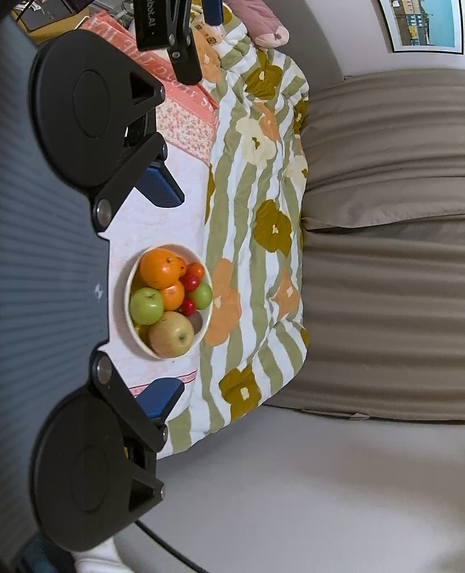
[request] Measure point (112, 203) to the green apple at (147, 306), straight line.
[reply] 31.6 centimeters
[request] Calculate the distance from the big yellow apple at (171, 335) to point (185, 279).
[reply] 10.9 centimeters
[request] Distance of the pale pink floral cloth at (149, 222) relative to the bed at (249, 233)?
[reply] 64.6 centimeters
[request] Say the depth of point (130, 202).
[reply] 39.2 centimeters
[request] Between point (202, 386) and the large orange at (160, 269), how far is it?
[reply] 53.4 centimeters
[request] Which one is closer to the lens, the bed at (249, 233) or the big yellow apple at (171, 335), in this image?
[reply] the big yellow apple
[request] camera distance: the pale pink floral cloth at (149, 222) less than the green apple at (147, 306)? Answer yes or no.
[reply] no
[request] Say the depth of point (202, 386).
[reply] 78.5 centimeters
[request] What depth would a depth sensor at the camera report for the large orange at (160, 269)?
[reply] 36.5 centimeters
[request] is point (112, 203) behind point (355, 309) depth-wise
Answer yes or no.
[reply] no
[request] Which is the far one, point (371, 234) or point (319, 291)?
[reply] point (319, 291)
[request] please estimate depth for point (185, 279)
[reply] 45.1 centimeters
